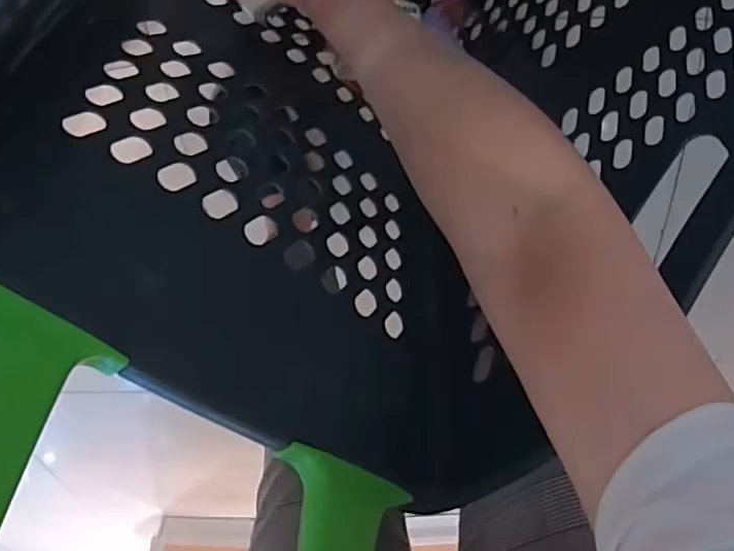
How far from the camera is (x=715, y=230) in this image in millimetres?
347

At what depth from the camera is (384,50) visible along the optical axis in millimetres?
349

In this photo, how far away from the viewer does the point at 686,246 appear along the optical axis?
35.7 cm

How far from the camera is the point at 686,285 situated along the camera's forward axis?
1.146ft

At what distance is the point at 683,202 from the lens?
14.48 inches

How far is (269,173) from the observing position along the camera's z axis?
419 millimetres

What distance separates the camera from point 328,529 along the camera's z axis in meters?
0.338

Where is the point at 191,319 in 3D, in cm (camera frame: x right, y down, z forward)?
(-9.2, 2.3, 32.5)

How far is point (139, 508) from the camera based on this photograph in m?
1.930

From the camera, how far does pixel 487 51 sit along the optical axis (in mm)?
607
